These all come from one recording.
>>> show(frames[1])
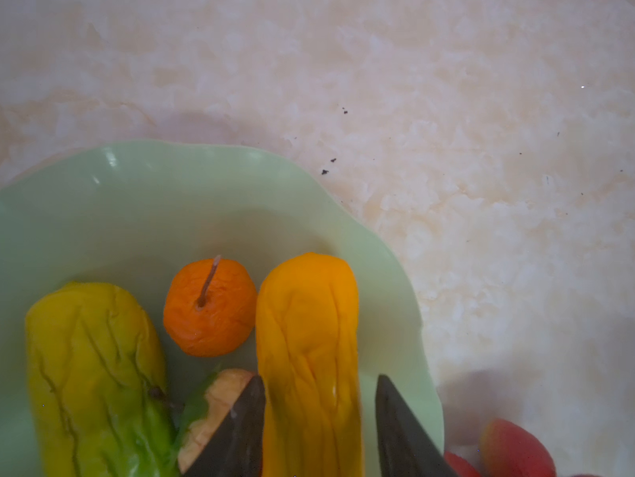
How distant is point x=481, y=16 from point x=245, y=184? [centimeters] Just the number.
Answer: 29.1
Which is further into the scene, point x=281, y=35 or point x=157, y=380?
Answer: point x=281, y=35
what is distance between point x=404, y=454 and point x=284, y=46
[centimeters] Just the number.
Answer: 25.2
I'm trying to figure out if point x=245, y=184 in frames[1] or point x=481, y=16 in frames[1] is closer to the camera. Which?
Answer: point x=245, y=184 in frames[1]
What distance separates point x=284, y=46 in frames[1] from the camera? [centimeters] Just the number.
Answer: 21.6
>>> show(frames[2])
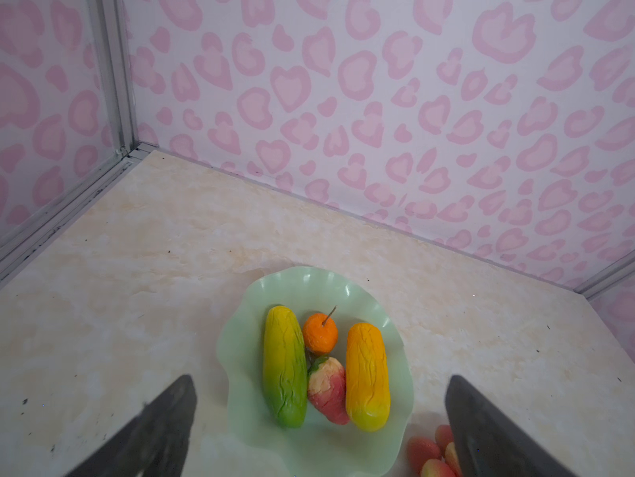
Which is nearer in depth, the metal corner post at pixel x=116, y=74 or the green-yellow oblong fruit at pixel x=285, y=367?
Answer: green-yellow oblong fruit
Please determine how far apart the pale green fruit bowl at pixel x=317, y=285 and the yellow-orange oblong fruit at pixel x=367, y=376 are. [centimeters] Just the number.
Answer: 13.0
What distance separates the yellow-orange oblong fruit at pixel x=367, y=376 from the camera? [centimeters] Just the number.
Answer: 29.8
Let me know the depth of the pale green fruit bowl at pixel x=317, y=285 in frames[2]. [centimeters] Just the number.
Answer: 38.4
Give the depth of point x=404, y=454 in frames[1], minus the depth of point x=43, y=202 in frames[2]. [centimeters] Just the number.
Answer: -36.5
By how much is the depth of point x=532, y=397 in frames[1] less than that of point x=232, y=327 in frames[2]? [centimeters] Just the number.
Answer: 9.9
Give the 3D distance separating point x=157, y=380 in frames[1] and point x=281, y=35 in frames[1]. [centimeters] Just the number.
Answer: 24.1
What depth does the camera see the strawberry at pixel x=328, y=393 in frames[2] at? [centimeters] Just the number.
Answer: 29.8
